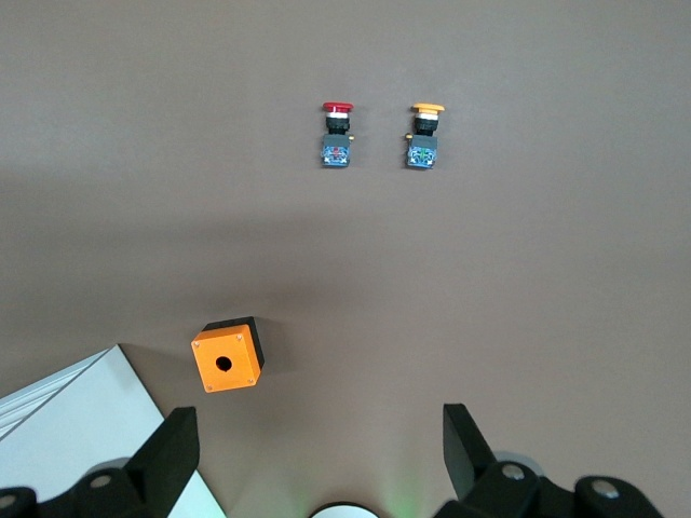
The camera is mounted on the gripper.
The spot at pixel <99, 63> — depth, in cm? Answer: 52.6
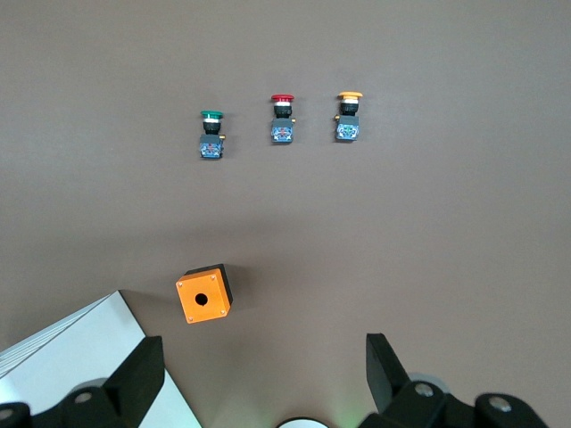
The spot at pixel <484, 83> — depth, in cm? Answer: 57.5
